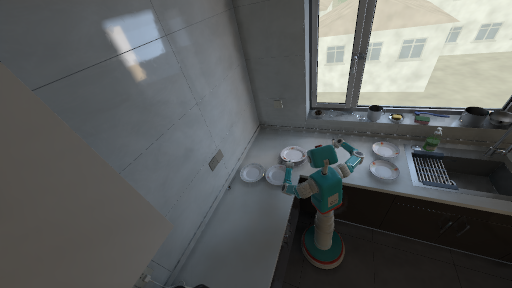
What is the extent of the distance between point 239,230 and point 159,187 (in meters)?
0.65

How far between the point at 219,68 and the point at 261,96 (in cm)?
64.0

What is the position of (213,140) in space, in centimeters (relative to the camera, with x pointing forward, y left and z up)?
(142.2, 32.8, 2.7)

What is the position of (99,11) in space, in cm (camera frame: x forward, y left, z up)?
(69.3, 58.8, 49.8)

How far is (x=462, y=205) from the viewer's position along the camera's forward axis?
119.8 centimetres

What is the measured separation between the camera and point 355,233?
6.233ft

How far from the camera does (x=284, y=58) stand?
1585 millimetres

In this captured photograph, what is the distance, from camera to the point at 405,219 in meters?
1.52

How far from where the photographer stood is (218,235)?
4.398 ft

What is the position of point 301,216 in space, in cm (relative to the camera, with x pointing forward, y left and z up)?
(214.0, -52.8, -84.1)

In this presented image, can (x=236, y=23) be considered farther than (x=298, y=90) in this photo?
No

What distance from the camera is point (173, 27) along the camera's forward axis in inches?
38.97

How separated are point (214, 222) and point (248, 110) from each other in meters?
1.09

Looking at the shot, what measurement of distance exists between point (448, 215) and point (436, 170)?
32.6 cm

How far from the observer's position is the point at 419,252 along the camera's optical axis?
1683 mm

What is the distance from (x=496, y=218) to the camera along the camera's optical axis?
1199mm

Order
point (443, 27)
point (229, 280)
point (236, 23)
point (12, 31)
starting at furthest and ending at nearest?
1. point (443, 27)
2. point (236, 23)
3. point (229, 280)
4. point (12, 31)

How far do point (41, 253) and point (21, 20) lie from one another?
64.5 cm

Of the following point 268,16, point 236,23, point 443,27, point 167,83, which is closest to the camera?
point 167,83

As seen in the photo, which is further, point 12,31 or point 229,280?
point 229,280

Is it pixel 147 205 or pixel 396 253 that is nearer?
pixel 147 205

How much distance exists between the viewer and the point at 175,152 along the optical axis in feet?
3.60

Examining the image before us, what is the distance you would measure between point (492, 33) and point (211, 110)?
71.385 feet
